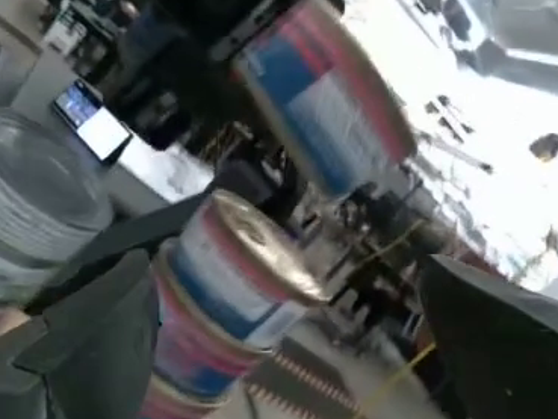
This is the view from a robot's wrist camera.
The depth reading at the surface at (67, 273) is 0.444 m.
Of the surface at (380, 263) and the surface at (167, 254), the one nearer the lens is the surface at (167, 254).
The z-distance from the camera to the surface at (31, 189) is 0.223 m.
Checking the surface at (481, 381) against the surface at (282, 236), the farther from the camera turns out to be the surface at (282, 236).
